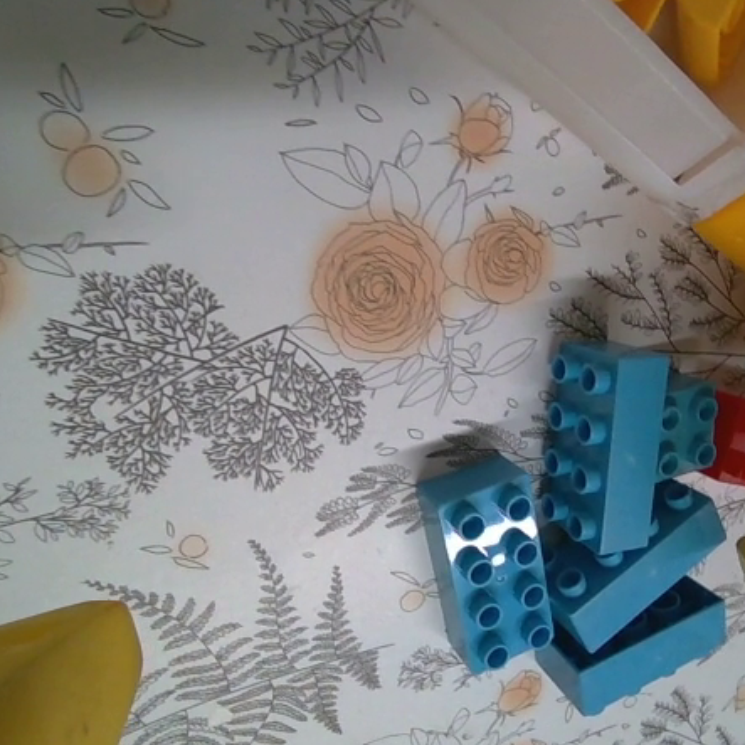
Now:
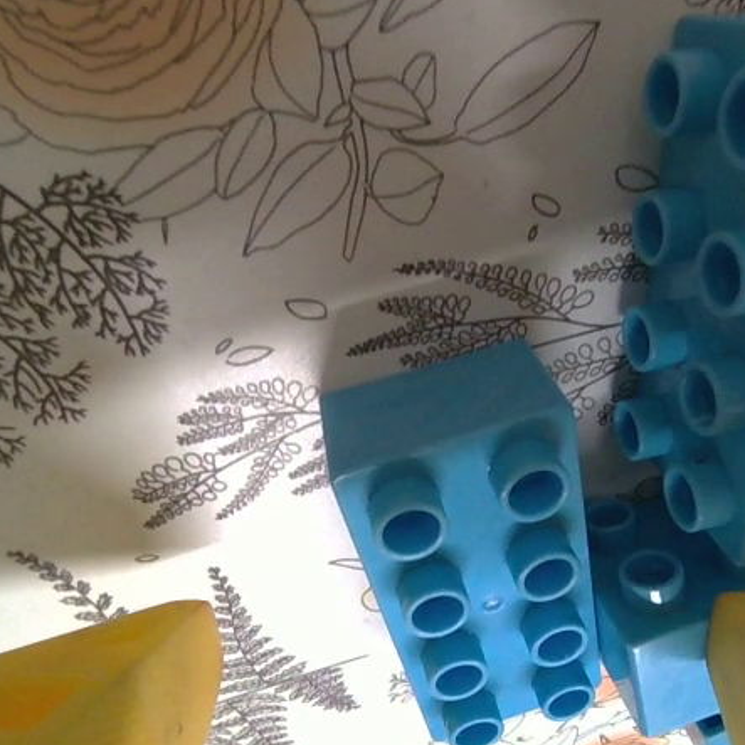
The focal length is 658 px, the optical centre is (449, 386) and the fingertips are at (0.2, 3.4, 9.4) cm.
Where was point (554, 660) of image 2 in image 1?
[532, 605]
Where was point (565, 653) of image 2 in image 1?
[537, 600]
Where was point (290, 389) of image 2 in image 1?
[399, 470]
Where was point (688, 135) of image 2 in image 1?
[568, 383]
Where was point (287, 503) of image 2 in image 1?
[382, 532]
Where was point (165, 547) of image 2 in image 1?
[319, 549]
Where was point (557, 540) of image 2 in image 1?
[529, 536]
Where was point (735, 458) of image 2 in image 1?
[594, 506]
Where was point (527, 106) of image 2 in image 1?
[509, 365]
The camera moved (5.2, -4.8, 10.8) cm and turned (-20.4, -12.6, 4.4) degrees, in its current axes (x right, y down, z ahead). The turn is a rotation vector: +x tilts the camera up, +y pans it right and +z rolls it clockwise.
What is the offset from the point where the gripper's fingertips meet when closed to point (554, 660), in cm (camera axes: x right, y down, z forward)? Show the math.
Match in image 1: (532, 605)
Lens distortion: small
Corrected for the turn = (532, 605) rotated by (20.4, 12.6, -4.4) degrees = (687, 355)
Shift in y = 355 - 660 = -305 px
Pixels from centre = 355 - 386 = -31 px
Depth = (focal length * move down - pixels from centre * move ahead) / shift = (658 * (-4.8) - (-31) * 10.8) / (-305) = (-3158.4 - (-334.8)) / (-305) = -2823.6 / (-305) = 9.3 cm
Right of the camera = (x - centre x) * depth / focal length = (554 - 449) * 9.3 / 658 = 1.5 cm
Down from the camera = (y - centre y) * depth / focal length = (660 - 386) * 9.3 / 658 = 3.9 cm
From the fingertips = (right, down, depth) - fingertips = (1.5, 3.9, 9.3) - (0.2, 3.4, 9.4) = (1.3, 0.5, -0.1) cm
Would the fingertips close on that exact spot? yes
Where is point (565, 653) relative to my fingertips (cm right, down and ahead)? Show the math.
Match in image 1: (537, 600)
Lens distortion: small
Corrected for the turn = (537, 600) rotated by (20.4, 12.6, -4.4) degrees = (692, 350)
Shift in y = 350 - 653 = -303 px
Pixels from centre = 350 - 386 = -36 px
Depth = (focal length * move down - pixels from centre * move ahead) / shift = (658 * (-4.8) - (-36) * 10.8) / (-303) = (-3158.4 - (-388.8)) / (-303) = -2769.6 / (-303) = 9.1 cm
Right of the camera = (x - centre x) * depth / focal length = (565 - 449) * 9.1 / 658 = 1.6 cm
Down from the camera = (y - centre y) * depth / focal length = (653 - 386) * 9.1 / 658 = 3.7 cm
From the fingertips = (right, down, depth) - fingertips = (1.6, 3.7, 9.1) - (0.2, 3.4, 9.4) = (1.4, 0.3, -0.3) cm
Would the fingertips close on that exact spot? yes
